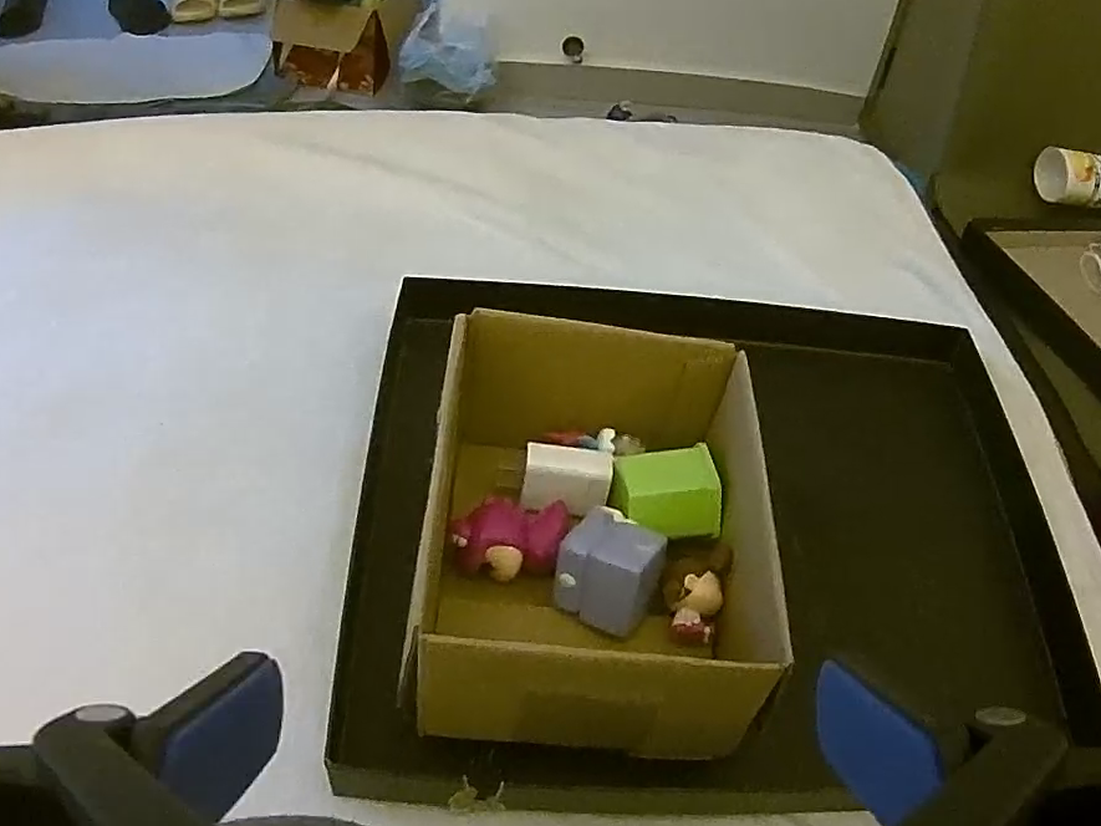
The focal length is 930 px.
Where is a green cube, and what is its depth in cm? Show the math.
Pixel: (666, 490)
Edge pixels: (611, 493), (721, 490)
Size in pixels = sqrt((721 - 611)^2 + (493 - 490)^2) = 110 px
Physical size: about 5.3 cm
Distance from the camera = focal length * physical size / size in pixels = 930 * 5.3 / 110 = 44.8 cm
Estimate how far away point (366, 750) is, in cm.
39.0
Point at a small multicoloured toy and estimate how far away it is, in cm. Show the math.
Pixel: (500, 541)
Edge pixels: (506, 582), (512, 501)
Size in pixels = sqrt((512 - 506)^2 + (582 - 501)^2) = 81 px
Physical size: about 3.9 cm
Distance from the camera = focal length * physical size / size in pixels = 930 * 3.9 / 81 = 44.8 cm
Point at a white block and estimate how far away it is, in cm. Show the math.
Pixel: (555, 473)
Edge pixels: (524, 474), (609, 485)
Size in pixels = sqrt((609 - 524)^2 + (485 - 474)^2) = 86 px
Physical size: about 4.2 cm
Distance from the camera = focal length * physical size / size in pixels = 930 * 4.2 / 86 = 45.4 cm
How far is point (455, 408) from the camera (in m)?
0.445
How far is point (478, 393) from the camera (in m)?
0.480
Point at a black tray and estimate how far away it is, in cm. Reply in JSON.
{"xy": [922, 569], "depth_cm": 49.9}
